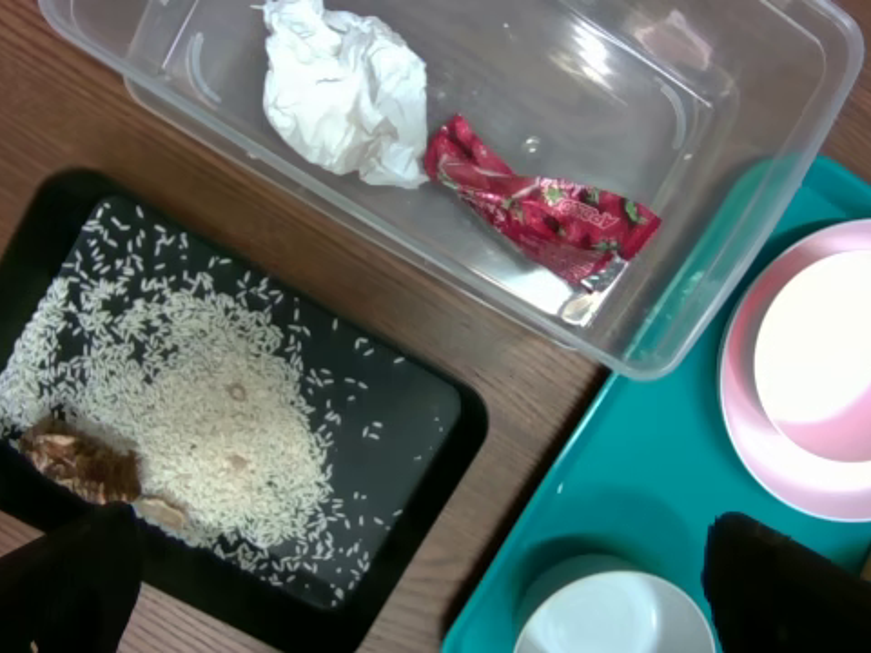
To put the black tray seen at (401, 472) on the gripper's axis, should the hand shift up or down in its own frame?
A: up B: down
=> B
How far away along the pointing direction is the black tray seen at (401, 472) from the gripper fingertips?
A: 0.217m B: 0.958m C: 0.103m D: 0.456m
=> A
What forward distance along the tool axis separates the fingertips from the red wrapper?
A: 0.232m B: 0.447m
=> A
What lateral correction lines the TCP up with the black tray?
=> left by 0.015m
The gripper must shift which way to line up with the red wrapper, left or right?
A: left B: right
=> B
